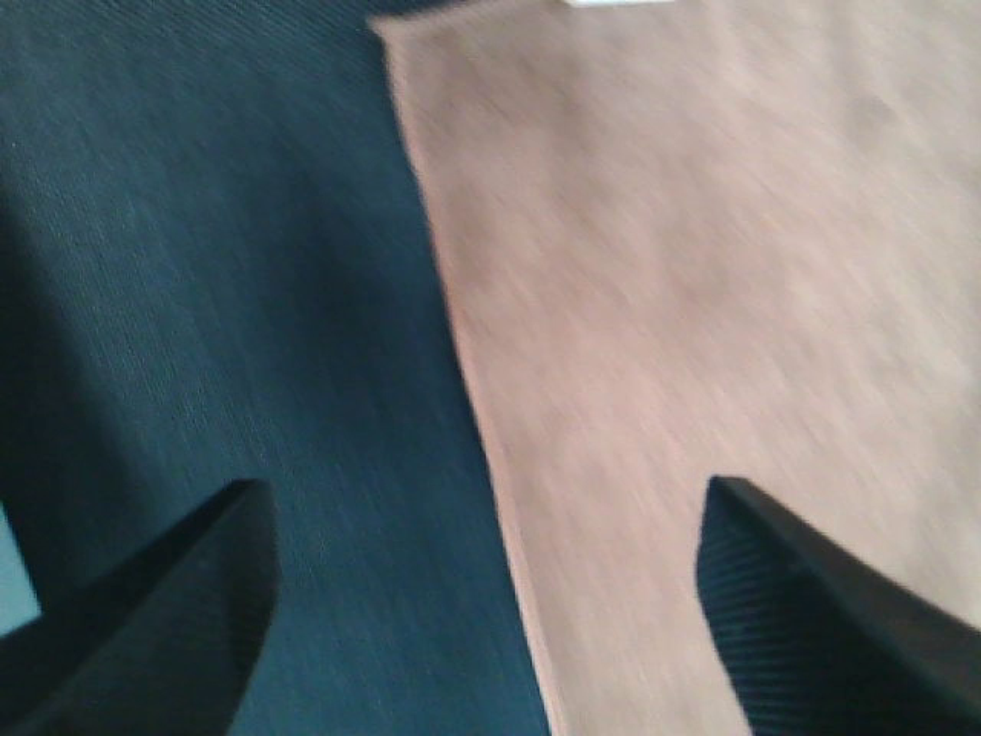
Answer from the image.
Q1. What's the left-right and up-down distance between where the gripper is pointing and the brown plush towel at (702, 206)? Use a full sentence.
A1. Getting the TCP in line with the brown plush towel takes 6.3 centimeters to the right and 3.0 centimeters up.

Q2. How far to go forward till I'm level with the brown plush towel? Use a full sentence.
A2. The approach-axis offset between the TCP and the brown plush towel is 11.3 centimeters.

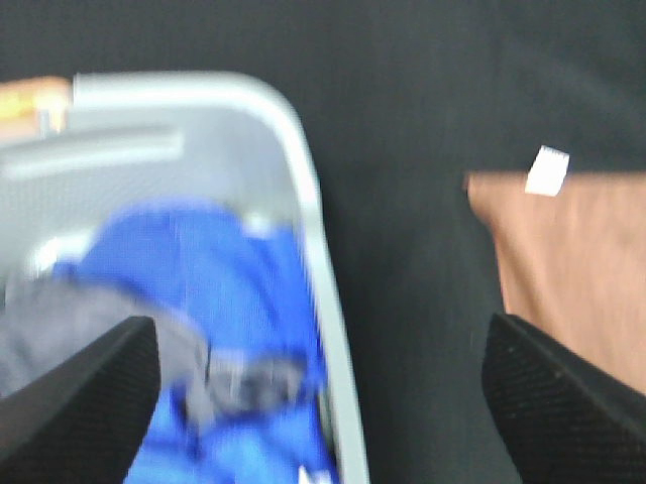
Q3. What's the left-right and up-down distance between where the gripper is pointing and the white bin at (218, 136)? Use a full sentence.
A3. Getting the TCP in line with the white bin takes 6.4 centimeters to the left and 0.7 centimeters up.

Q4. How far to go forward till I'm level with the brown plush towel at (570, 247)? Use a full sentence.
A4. The approach-axis offset between the TCP and the brown plush towel is 29.0 centimeters.

